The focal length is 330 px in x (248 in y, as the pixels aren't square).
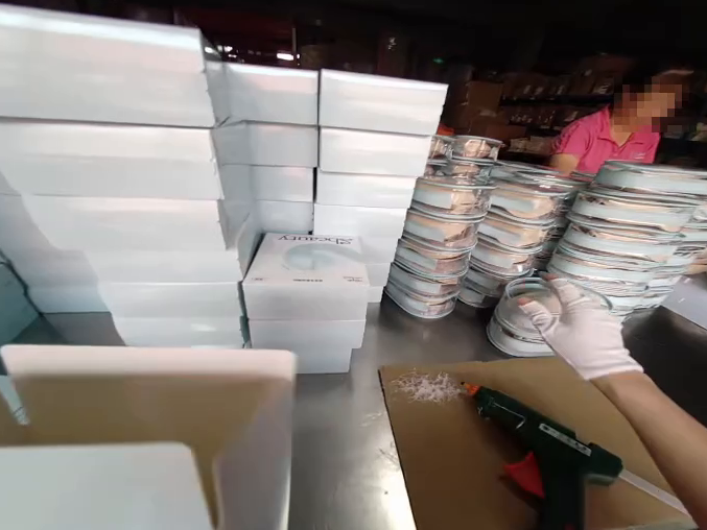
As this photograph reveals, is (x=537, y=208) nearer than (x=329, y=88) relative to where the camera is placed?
No

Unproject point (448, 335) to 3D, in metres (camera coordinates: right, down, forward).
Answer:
(0.191, 0.187, 0.649)

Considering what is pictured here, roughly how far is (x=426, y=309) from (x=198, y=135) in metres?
0.501

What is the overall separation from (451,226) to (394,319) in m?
0.295

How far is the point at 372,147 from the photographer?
40.9 cm

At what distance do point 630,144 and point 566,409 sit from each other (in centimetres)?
130.9

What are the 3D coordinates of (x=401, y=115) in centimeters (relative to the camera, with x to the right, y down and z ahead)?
(5.6, -22.5, 37.5)

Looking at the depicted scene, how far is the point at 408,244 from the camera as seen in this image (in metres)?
0.559

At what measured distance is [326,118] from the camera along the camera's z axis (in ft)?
1.241

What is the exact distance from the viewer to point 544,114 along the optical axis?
4.782 meters

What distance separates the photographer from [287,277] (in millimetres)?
381

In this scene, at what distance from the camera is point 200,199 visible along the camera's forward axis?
0.892 ft

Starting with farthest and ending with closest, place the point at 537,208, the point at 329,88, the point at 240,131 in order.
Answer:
1. the point at 537,208
2. the point at 240,131
3. the point at 329,88

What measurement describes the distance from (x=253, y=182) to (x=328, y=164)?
10.5cm

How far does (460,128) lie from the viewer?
5271 millimetres

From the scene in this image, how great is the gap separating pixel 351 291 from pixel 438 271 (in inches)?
8.73

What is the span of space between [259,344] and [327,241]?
20.5 cm

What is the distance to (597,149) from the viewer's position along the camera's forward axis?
111.5 cm

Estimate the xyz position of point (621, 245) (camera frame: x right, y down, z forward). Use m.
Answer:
(0.420, -0.040, 0.493)

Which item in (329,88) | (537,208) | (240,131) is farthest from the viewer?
(537,208)

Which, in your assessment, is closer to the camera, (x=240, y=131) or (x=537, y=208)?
(x=240, y=131)

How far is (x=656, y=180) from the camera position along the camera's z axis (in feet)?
1.441
